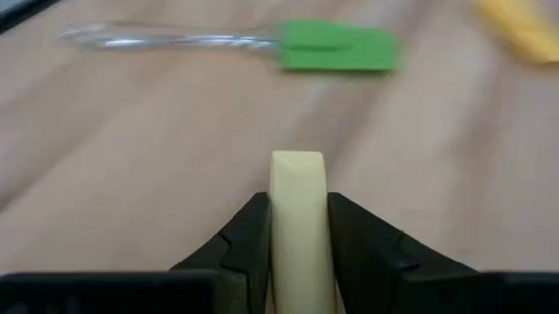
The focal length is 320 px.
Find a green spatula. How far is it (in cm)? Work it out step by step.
Position in the image: (320, 46)
Opposite edges: (84, 45), (397, 45)
Apparent size = 397 - 84 = 313 px
Real size ≈ 16.1 cm
Depth = focal length · real size / apparent size = 320 · 16.1 / 313 = 16.5 cm
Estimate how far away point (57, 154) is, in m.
0.127
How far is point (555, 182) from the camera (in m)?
0.125
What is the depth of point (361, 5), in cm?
19.0
